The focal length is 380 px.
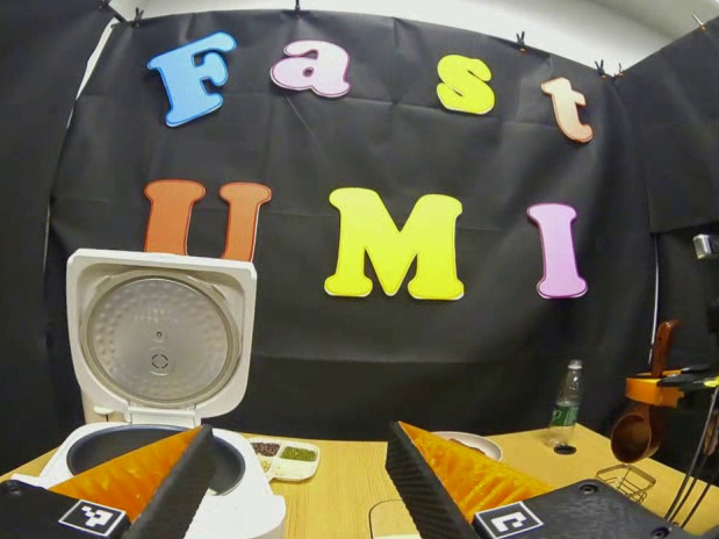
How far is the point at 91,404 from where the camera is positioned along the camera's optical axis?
440mm

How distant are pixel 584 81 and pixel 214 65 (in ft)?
3.897

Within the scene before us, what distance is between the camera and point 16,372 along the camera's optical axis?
1.783 ft

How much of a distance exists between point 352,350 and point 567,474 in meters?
0.556

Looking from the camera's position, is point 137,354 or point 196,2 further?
point 196,2

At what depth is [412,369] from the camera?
0.835 meters

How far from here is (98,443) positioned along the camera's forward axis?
11.75 inches

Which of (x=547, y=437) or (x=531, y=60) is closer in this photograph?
(x=547, y=437)

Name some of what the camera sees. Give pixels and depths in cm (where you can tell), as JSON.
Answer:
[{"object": "white rice cooker", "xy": [225, 530]}, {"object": "small divided dish", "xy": [286, 458], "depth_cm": 57.8}, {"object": "wire chopstick holder", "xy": [626, 481]}, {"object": "brown wooden spoon", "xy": [638, 431]}, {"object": "plate", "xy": [472, 443]}]

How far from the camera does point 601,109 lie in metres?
0.939

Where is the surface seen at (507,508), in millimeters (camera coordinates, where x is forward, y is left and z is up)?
(72, -41, -69)

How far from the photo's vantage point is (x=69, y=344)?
0.684 meters

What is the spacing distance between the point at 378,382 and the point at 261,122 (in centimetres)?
76.8

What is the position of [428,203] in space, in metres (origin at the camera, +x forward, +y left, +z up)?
(0.878, -0.168, 0.179)

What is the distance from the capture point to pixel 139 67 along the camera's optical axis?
30.52 inches

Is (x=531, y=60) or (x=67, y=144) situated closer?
(x=67, y=144)

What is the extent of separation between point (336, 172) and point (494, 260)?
455 mm

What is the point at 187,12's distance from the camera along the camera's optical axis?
0.824 meters
